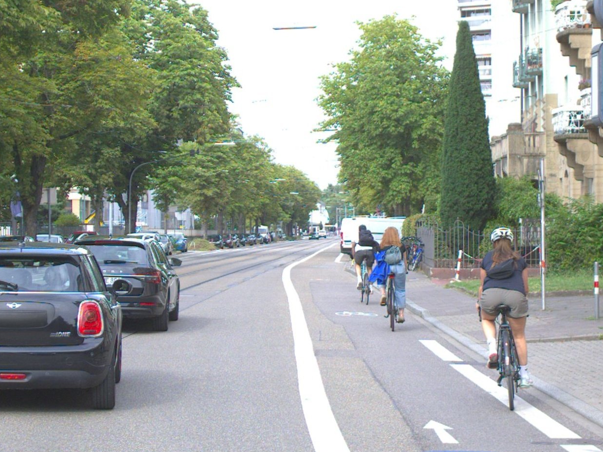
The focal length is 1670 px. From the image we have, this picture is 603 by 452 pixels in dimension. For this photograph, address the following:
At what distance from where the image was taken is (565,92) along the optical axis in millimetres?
68244

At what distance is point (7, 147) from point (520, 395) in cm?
4868

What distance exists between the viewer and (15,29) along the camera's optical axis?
47080 mm

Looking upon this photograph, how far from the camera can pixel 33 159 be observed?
2793 inches

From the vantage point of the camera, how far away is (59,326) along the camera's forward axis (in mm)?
13183

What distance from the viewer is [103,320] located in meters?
13.7

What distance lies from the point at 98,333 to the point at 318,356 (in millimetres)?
7633

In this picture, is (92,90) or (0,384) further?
(92,90)

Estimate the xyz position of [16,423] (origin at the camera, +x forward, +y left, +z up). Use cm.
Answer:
(1332, 229, -157)

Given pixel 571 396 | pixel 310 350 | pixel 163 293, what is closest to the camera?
pixel 571 396

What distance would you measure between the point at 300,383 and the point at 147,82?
168 feet

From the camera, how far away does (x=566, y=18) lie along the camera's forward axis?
224ft

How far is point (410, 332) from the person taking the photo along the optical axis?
26795 millimetres

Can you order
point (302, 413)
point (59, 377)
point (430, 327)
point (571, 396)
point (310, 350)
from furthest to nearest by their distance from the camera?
point (430, 327), point (310, 350), point (571, 396), point (302, 413), point (59, 377)

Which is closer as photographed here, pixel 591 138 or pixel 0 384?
pixel 0 384

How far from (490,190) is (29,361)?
36.3m

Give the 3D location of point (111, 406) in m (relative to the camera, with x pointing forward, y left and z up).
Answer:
(13.83, 1.58, -1.50)

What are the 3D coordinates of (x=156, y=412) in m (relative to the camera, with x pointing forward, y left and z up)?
(14.41, 1.25, -1.60)

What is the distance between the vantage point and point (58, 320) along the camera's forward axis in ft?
43.4

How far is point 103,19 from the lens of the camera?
5365cm

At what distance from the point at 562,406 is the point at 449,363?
5.22 metres

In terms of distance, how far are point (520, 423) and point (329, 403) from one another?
1.95 metres

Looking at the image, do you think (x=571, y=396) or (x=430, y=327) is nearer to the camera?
(x=571, y=396)
